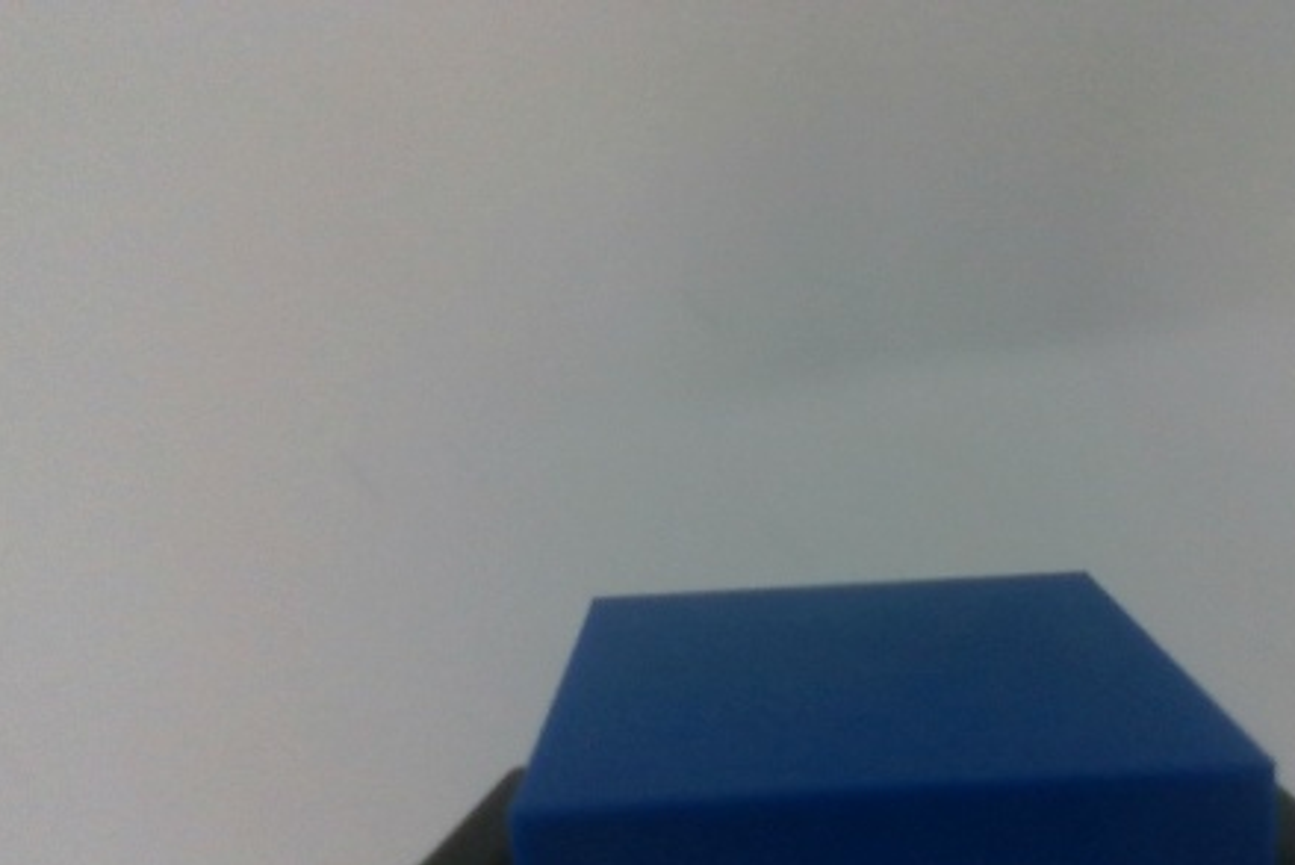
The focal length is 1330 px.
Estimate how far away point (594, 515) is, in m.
0.201
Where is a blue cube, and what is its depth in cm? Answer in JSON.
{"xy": [892, 813], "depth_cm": 10.2}
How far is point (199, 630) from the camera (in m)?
0.197
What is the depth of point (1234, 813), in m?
0.103
